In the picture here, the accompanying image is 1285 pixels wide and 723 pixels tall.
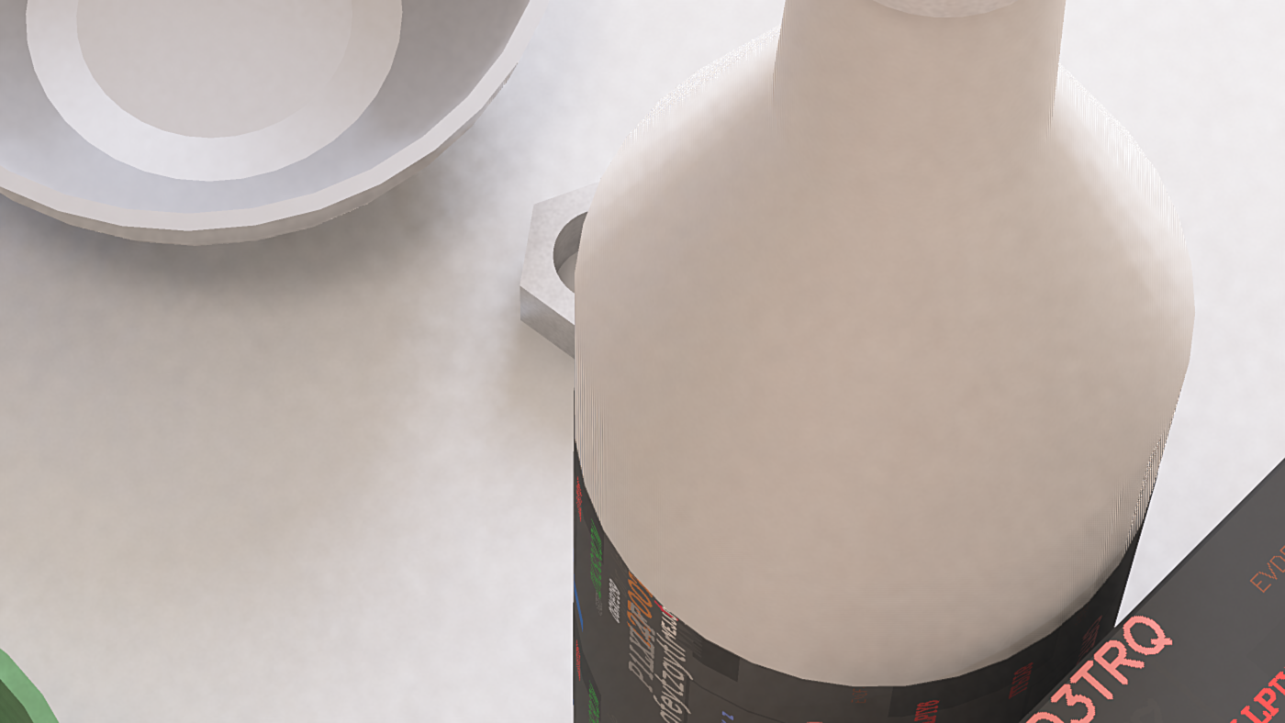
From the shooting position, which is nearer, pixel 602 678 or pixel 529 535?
pixel 602 678

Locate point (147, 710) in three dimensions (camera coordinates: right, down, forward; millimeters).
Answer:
(-78, 55, 764)

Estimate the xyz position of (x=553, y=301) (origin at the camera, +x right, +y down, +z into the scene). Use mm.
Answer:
(-14, -10, 779)

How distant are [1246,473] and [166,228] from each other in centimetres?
18.0

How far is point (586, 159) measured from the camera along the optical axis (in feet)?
2.642

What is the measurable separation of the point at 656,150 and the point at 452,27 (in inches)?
9.00

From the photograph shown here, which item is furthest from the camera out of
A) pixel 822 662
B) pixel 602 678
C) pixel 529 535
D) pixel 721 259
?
pixel 529 535

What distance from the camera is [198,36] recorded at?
80.9 cm

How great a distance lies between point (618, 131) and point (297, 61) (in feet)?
0.180

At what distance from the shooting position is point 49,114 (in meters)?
0.800

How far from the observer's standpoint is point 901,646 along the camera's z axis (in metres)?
0.595

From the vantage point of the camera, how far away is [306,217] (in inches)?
29.74

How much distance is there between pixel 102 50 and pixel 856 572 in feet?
0.894

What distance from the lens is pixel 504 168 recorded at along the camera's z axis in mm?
804

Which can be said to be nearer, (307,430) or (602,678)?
(602,678)

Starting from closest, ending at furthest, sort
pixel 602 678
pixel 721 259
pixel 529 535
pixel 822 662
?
pixel 721 259 < pixel 822 662 < pixel 602 678 < pixel 529 535

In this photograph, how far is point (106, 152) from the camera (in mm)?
799

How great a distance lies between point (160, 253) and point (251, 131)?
0.084ft

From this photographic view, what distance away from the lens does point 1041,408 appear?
562 millimetres

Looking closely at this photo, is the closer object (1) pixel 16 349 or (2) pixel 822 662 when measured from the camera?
(2) pixel 822 662

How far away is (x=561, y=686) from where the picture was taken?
766 millimetres

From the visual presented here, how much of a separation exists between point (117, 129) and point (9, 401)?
0.050 m

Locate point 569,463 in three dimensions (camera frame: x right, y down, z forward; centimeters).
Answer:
(-1.2, 1.7, 78.2)
